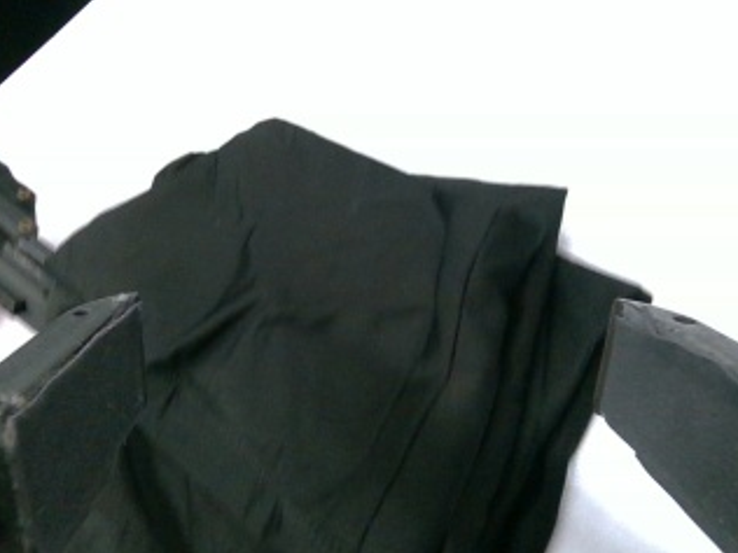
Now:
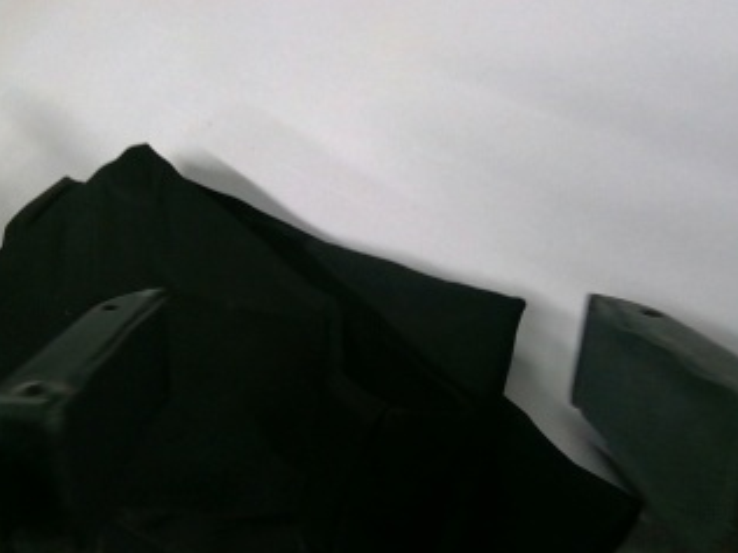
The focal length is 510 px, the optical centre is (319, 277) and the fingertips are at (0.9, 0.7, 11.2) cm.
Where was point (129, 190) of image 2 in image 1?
[262, 148]
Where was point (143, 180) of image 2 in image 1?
[275, 141]
